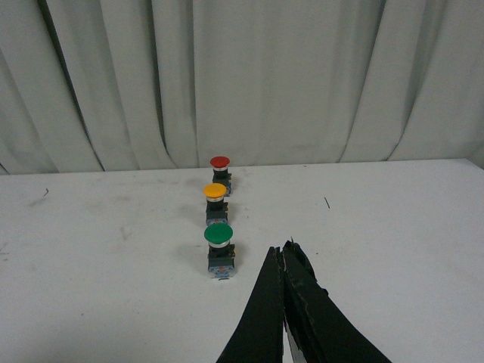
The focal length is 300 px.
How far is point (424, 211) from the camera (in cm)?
55.6
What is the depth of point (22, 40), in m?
0.534
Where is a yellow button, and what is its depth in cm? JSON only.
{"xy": [214, 190], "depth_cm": 48.7}
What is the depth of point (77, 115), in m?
0.629
